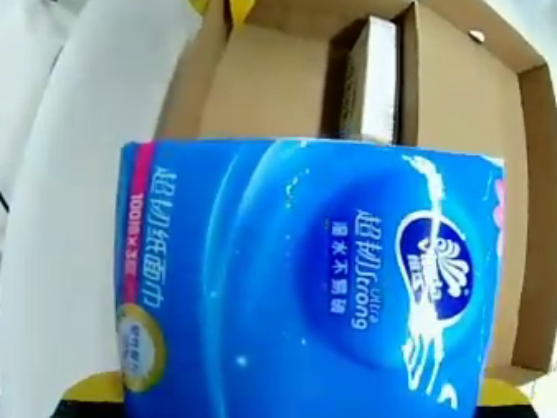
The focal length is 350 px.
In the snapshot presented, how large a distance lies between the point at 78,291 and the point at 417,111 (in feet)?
0.95

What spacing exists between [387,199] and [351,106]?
0.22 meters

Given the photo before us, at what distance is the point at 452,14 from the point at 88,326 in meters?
0.41

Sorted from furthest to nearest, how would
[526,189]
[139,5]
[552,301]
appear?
[139,5], [526,189], [552,301]

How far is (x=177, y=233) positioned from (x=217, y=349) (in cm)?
2.4

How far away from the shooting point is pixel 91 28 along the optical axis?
0.29 m

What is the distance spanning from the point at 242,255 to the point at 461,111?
0.24m

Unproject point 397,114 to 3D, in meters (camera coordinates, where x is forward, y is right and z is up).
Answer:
(0.240, 0.087, 0.070)

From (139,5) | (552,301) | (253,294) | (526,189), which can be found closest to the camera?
(253,294)

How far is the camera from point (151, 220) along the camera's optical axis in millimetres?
67

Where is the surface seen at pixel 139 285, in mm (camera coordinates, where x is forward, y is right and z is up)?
(66, -28, -15)

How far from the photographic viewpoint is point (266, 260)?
0.213 feet

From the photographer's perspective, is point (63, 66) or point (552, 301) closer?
point (552, 301)

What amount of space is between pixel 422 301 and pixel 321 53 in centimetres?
30.3

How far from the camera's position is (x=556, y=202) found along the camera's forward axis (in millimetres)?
234

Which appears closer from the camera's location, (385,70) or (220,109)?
(385,70)

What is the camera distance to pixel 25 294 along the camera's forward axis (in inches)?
9.24

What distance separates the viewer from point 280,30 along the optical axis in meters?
0.31

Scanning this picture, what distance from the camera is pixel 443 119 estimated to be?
0.22m

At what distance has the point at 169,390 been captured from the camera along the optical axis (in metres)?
0.06

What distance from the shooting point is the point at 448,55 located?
0.24m

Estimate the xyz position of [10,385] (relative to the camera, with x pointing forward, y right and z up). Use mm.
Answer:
(215, -244, -157)

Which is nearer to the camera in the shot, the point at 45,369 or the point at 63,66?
the point at 45,369
